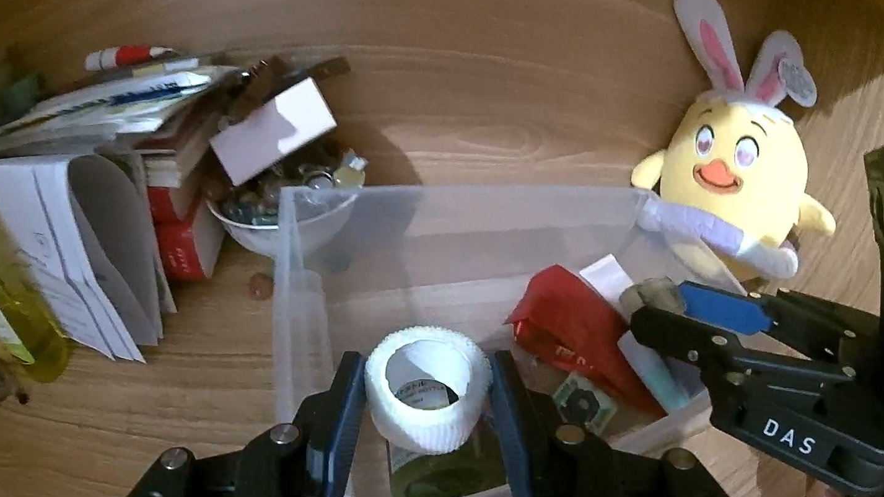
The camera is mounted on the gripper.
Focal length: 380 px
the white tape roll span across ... 4 centimeters
